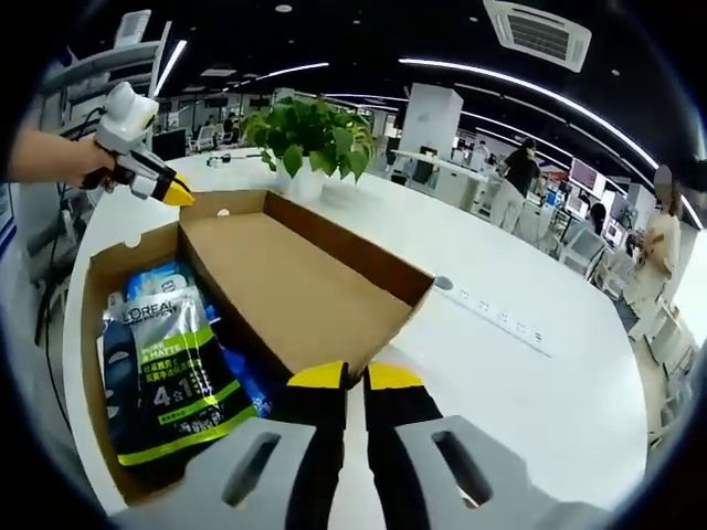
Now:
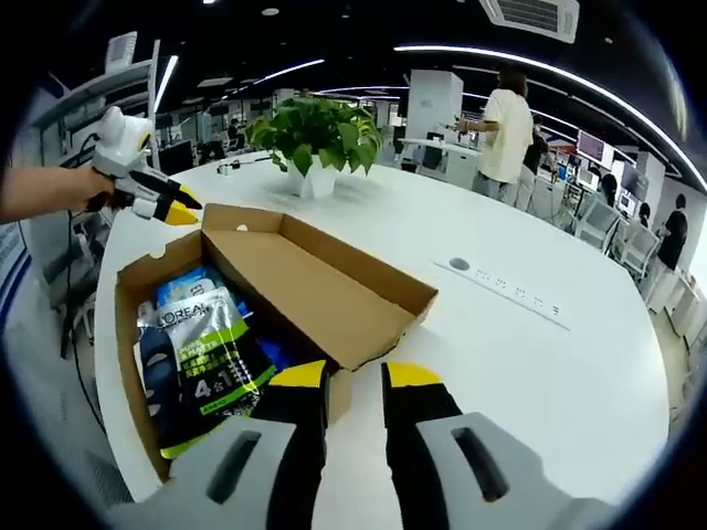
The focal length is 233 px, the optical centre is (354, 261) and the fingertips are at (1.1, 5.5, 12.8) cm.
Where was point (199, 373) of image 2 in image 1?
[159, 379]
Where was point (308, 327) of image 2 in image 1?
[276, 342]
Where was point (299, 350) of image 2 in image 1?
[262, 366]
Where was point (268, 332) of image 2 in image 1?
[234, 342]
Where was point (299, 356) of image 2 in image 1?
[263, 372]
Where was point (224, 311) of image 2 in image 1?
[191, 313]
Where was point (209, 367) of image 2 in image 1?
[170, 373]
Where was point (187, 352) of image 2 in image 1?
[149, 354]
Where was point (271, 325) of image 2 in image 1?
[237, 334]
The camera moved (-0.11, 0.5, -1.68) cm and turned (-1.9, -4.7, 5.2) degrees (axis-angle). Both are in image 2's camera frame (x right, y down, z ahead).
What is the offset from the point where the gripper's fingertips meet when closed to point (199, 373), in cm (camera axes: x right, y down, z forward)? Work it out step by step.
Match in image 1: (159, 379)
Lens distortion: too large to triangulate
Estimated depth ≈ 13.8 cm
Right of the camera ≈ -12.3 cm
Down from the camera ≈ 8.9 cm
From the fingertips = (right, down, depth) - fingertips = (-12.3, 8.9, 13.8) - (1.1, 5.5, 12.8) = (-13.4, 3.4, 1.0) cm
Would closing now pinch that exact spot? no
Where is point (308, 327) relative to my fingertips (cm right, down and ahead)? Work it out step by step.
Match in image 1: (276, 342)
Lens distortion: too large to triangulate
Estimated depth ≈ 16.9 cm
Right of the camera ≈ -3.5 cm
Down from the camera ≈ 5.0 cm
From the fingertips = (right, down, depth) - fingertips = (-3.5, 5.0, 16.9) - (1.1, 5.5, 12.8) = (-4.6, -0.5, 4.1) cm
Would closing now pinch that exact spot? no
